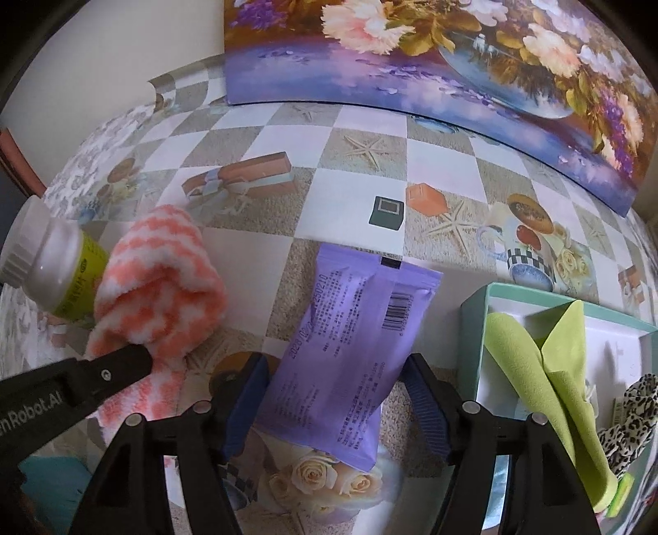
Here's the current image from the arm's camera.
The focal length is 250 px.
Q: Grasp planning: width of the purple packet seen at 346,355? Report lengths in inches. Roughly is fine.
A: Edge to edge, the purple packet seen at 346,355 spans 2 in.
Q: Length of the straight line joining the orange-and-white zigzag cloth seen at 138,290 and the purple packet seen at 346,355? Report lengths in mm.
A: The distance of the orange-and-white zigzag cloth seen at 138,290 from the purple packet seen at 346,355 is about 105 mm.
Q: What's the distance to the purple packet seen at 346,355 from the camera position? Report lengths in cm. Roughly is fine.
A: From the viewpoint of this photo, the purple packet seen at 346,355 is 11 cm away.
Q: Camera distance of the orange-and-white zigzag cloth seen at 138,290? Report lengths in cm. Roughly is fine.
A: The orange-and-white zigzag cloth seen at 138,290 has a depth from the camera of 10 cm.
